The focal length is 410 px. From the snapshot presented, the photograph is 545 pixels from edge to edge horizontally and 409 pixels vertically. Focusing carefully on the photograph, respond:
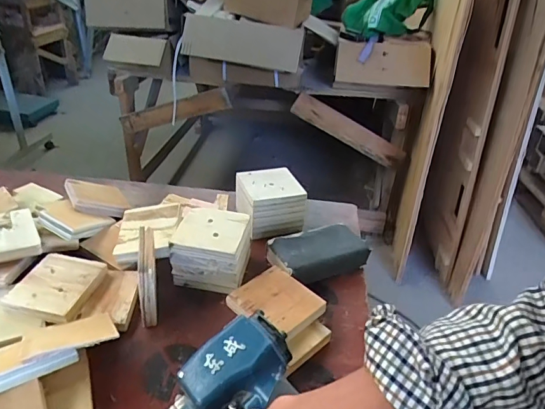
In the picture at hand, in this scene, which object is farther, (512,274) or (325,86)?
(512,274)

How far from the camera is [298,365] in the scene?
458mm

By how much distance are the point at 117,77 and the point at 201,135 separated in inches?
43.02

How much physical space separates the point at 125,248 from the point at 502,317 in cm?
44.3

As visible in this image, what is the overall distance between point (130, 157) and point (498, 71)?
1321 millimetres

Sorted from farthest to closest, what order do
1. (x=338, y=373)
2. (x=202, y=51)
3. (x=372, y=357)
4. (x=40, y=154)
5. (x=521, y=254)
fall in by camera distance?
(x=40, y=154), (x=521, y=254), (x=202, y=51), (x=338, y=373), (x=372, y=357)

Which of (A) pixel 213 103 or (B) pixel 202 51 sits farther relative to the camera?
(A) pixel 213 103

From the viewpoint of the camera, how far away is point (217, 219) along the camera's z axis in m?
0.559

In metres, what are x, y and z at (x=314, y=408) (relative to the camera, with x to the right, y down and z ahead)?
(0.029, 0.139, 0.281)

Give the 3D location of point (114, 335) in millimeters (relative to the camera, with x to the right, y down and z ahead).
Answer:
(-158, 130, 412)

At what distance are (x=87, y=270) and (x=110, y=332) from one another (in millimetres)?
130

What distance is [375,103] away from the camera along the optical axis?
149.6cm

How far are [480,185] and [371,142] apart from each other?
383 mm

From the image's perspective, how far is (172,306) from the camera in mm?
532

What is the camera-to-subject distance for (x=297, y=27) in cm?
124.3

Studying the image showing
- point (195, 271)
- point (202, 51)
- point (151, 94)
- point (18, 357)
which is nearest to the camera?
point (18, 357)

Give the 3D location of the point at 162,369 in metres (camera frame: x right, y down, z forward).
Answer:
(-0.121, 0.180, 0.453)

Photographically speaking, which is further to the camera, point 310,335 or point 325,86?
point 325,86

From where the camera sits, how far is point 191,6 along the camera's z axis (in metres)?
1.304

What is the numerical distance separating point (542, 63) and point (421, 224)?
63.4 cm

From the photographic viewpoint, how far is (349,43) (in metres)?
1.232

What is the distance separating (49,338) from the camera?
41.5 centimetres

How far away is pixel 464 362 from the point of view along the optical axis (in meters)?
0.286
